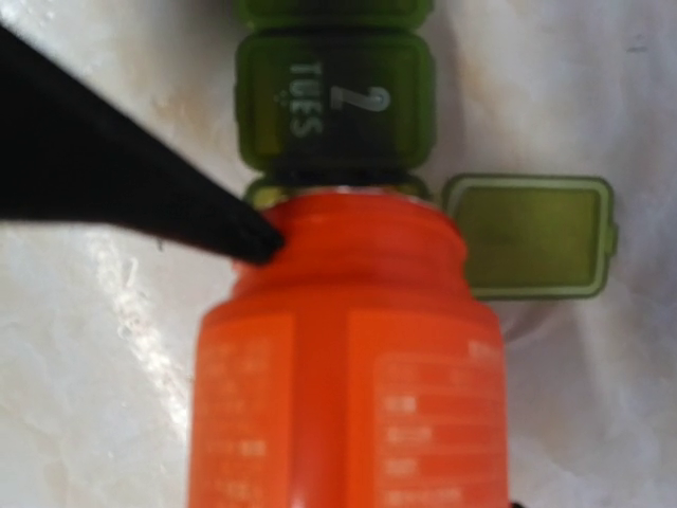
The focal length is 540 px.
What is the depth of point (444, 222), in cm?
8.5
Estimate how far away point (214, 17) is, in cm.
12.5
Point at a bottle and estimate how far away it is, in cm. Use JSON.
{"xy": [351, 380], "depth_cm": 6.5}
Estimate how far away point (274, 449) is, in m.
0.064
